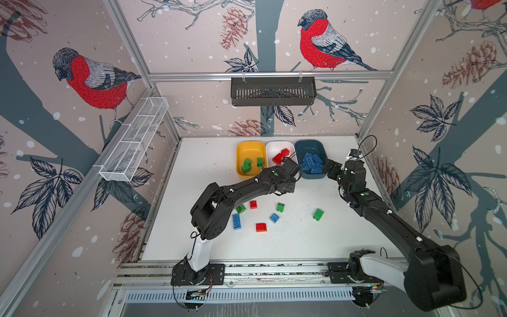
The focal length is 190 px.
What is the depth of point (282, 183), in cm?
65.0
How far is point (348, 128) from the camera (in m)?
1.23
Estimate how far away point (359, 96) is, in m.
1.06
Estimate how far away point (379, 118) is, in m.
1.12
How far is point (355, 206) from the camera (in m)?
0.61
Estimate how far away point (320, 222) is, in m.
0.88
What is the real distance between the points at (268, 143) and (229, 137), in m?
0.30
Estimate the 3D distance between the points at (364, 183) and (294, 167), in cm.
23.8
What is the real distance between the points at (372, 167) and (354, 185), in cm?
61.4
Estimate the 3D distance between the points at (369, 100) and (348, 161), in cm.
60.9
